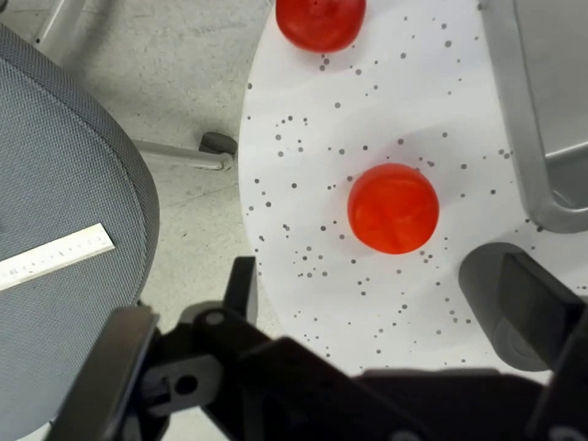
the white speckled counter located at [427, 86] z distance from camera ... 23.9cm.
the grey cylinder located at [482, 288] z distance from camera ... 24.0cm.
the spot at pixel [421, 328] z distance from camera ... 28.8cm.
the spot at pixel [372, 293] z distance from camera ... 28.3cm.
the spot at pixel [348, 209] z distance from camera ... 23.9cm.
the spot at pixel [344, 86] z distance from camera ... 24.2cm.
